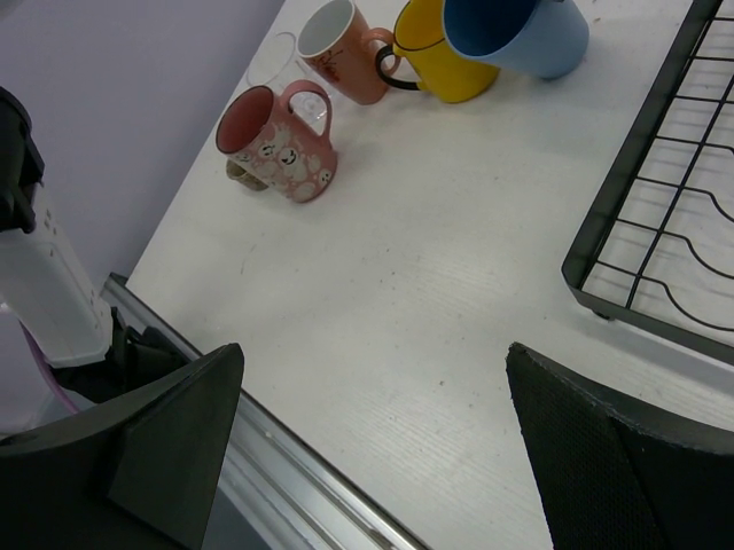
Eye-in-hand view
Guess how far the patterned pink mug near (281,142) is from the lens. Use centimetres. 48.2 cm
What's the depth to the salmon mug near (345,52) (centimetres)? 48.2 cm
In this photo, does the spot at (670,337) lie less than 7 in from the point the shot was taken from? no
